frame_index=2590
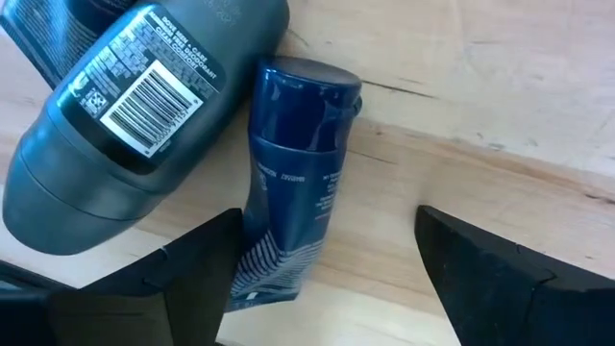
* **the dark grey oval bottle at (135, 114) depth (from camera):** 81mm
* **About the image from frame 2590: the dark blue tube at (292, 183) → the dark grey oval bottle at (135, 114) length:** 45mm
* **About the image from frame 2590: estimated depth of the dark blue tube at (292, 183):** 83mm
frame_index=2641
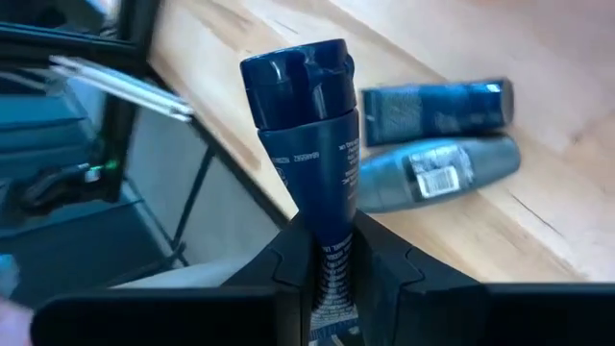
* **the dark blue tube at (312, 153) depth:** 78mm
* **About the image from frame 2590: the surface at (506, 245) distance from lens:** 75mm
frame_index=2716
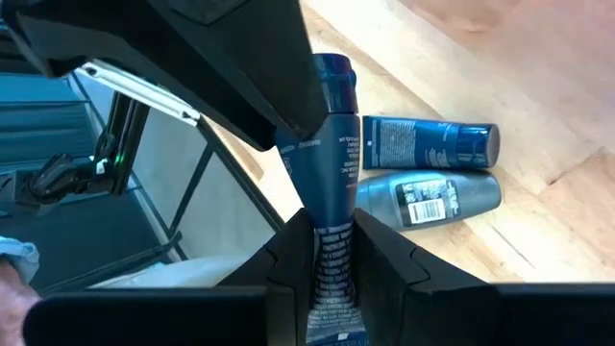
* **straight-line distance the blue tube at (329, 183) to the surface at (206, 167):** 1898mm
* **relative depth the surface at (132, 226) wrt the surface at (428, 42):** 1993mm
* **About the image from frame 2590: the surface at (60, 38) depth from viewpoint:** 99mm
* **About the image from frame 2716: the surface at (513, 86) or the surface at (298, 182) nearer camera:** the surface at (298, 182)
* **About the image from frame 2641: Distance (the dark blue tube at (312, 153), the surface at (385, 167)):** 140mm
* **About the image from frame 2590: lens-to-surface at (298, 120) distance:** 76mm
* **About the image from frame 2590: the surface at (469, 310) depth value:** 79mm
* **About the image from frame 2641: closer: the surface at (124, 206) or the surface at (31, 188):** the surface at (31, 188)
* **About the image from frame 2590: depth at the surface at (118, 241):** 157mm
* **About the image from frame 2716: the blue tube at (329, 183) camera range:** 88mm
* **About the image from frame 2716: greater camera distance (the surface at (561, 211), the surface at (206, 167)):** the surface at (206, 167)
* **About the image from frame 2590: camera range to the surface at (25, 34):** 107mm
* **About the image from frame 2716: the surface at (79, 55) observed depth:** 100mm
